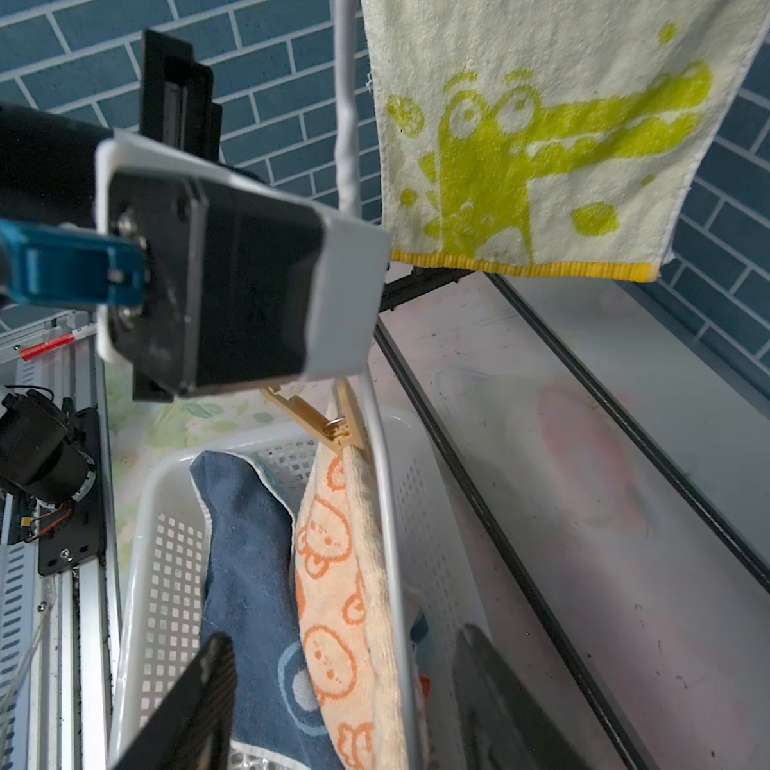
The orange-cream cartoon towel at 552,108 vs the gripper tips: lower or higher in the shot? The orange-cream cartoon towel at 552,108 is higher in the shot.
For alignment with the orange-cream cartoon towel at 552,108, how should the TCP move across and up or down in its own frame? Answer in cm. The gripper should go 14.9 centimetres to the right and 12.3 centimetres up.
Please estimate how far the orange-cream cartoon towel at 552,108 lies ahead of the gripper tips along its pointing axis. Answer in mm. The orange-cream cartoon towel at 552,108 is 291 millimetres ahead.
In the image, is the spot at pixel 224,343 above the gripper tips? Yes.
